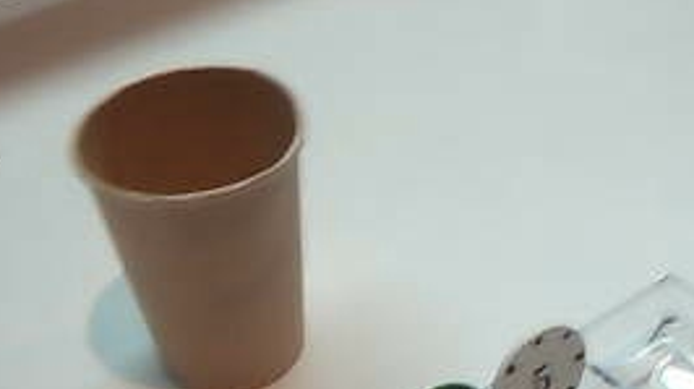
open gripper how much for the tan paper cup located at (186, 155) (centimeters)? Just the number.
5.8
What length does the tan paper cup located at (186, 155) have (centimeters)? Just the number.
10.7
